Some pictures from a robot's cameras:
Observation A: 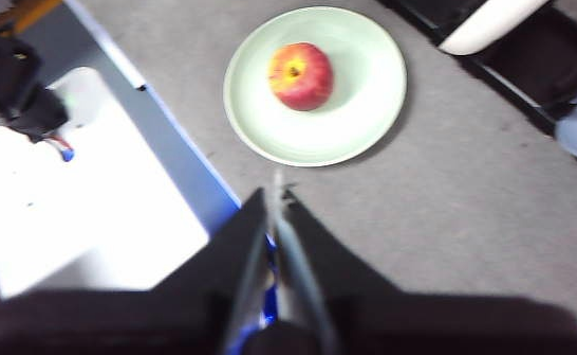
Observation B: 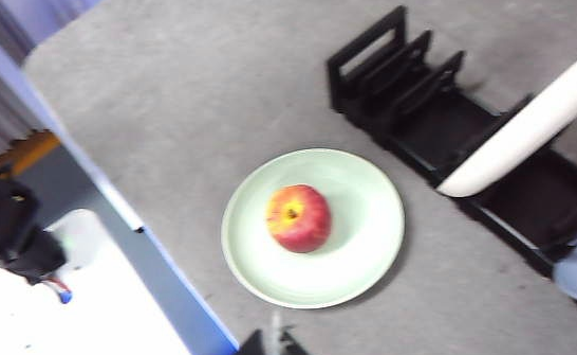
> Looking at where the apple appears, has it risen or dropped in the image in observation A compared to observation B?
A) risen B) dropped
A) risen
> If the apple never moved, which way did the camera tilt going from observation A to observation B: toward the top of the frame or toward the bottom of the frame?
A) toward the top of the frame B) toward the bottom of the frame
A) toward the top of the frame
